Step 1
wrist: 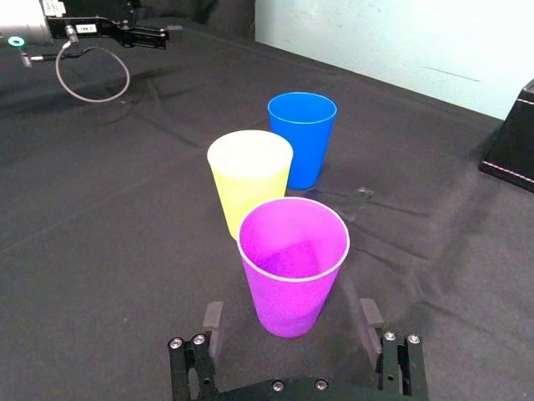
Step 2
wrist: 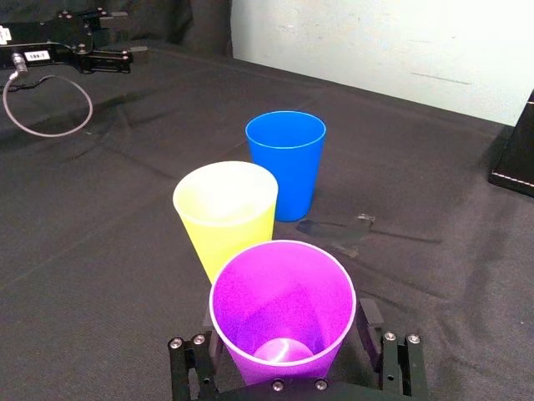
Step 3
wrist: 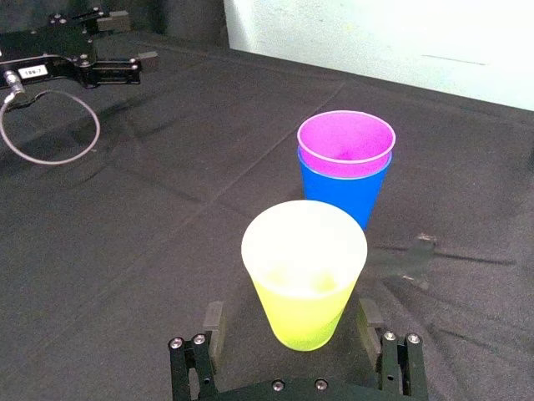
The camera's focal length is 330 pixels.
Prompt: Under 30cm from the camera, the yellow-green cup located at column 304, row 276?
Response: yes

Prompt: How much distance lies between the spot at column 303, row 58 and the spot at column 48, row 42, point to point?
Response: About 68.1cm, straight-line.

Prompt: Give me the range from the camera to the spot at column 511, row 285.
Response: The camera is 23.7cm from the spot at column 511, row 285.

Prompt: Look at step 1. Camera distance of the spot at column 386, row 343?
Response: 14.7cm or so.

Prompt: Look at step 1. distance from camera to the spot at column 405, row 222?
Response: The depth is 31.2cm.

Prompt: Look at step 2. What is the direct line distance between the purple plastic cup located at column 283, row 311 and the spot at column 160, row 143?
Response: Somewhere around 30.9cm.

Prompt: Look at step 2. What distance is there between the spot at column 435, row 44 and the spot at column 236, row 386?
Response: Around 73.5cm, point to point.

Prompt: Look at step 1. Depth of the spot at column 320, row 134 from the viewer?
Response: The camera is 29.7cm from the spot at column 320, row 134.

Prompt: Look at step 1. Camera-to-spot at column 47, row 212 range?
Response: Somewhere near 31.6cm.

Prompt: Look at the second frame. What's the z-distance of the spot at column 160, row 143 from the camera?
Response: Approximately 41.9cm.

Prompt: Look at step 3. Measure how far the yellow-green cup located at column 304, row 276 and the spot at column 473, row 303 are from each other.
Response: 12.3cm or so.

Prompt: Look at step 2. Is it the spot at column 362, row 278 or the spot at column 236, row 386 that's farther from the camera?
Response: The spot at column 362, row 278 lies farther out.

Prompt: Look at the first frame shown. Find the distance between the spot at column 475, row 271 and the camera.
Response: The depth is 27.1cm.

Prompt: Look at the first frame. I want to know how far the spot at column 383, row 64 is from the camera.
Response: About 81.9cm from the camera.

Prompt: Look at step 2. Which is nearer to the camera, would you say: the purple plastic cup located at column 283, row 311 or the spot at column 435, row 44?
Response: Going with the purple plastic cup located at column 283, row 311.

